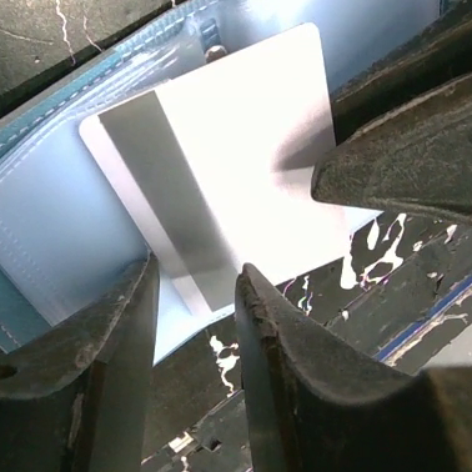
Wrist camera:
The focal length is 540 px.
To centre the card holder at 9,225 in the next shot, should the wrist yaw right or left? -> left
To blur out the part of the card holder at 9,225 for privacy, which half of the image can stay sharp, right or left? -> right
